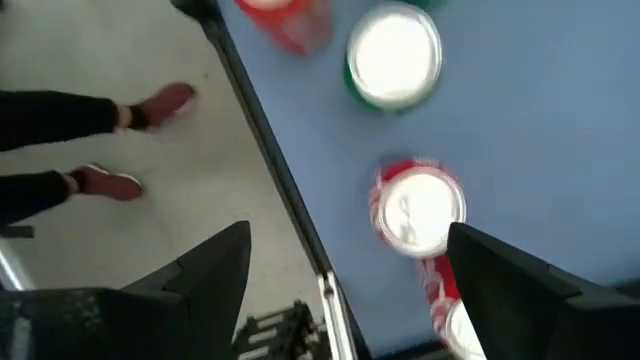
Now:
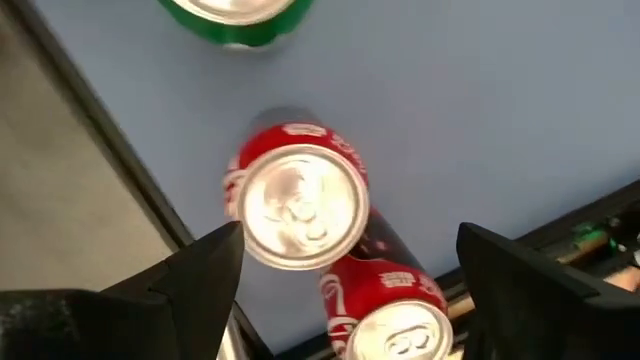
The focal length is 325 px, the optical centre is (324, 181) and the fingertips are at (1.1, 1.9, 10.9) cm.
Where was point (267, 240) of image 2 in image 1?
[394, 229]
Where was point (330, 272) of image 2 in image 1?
[435, 270]
